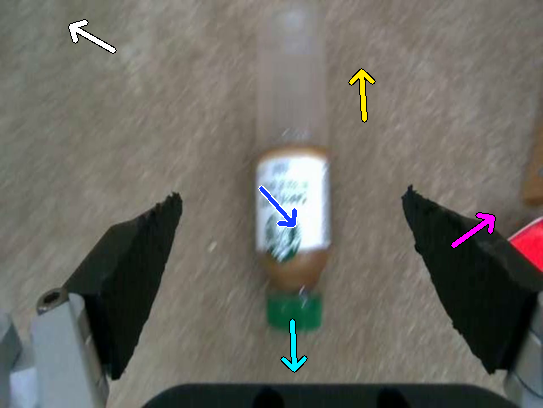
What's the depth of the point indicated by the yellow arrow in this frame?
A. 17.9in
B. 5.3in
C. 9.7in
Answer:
C.
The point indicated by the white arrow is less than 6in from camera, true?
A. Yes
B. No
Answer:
B.
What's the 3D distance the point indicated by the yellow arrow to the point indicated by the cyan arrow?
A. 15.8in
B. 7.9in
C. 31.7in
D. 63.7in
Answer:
B.
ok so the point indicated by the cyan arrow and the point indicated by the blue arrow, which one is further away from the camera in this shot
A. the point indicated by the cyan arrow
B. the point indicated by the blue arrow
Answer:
A.
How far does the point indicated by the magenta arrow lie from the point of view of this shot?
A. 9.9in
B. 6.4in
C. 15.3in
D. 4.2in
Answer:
A.
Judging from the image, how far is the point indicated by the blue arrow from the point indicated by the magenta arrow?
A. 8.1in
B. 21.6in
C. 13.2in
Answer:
A.
